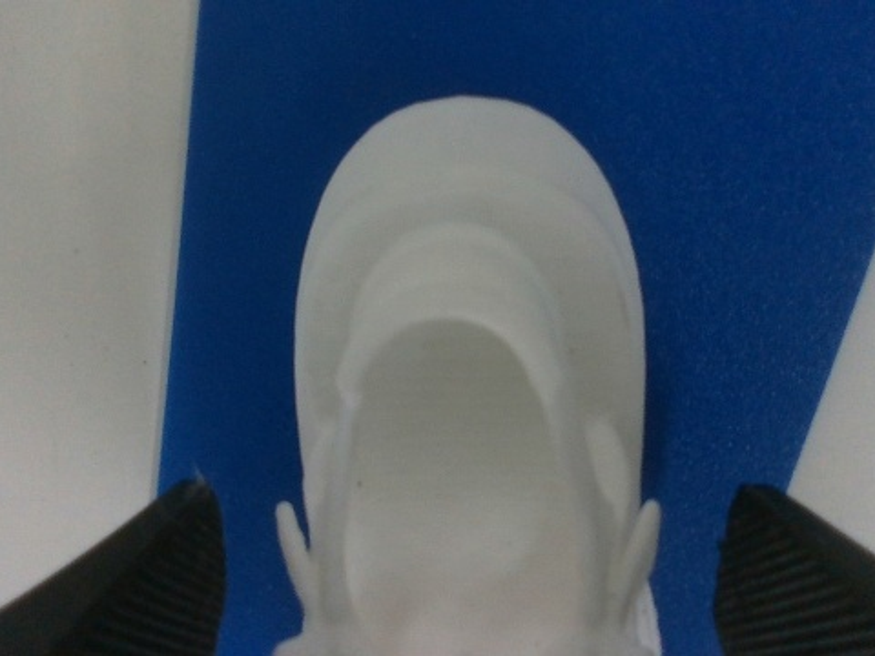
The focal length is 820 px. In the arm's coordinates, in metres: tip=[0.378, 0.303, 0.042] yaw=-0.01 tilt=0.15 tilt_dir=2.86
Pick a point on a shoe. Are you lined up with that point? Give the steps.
Shoe: at (469, 352)
Going straight down, the gripper lands at: (485, 452)
Gap right in the picture: about -0.003 m
Gap up in the picture: about 0.019 m
Picture right, in the arm's axes = (cos(yaw), sin(yaw)) = (cos(-0.01), sin(-0.01)) = (1.000, -0.010)
Picture up, in the arm's axes = (-sin(yaw), cos(yaw)) = (0.010, 1.000)
Move = gap right * picture right + gap up * picture up = -0.003 * (1.000, -0.010) + 0.019 * (0.010, 1.000) = (-0.003, 0.019) m
New position = tip + move = (0.378, 0.303) + (-0.003, 0.019) = (0.375, 0.322) m
Distance to move = sqrt((-0.003)^2 + 0.019^2) = 0.019 m
Lined up (within 0.02 m)? 0.019 < 0.02, so yes
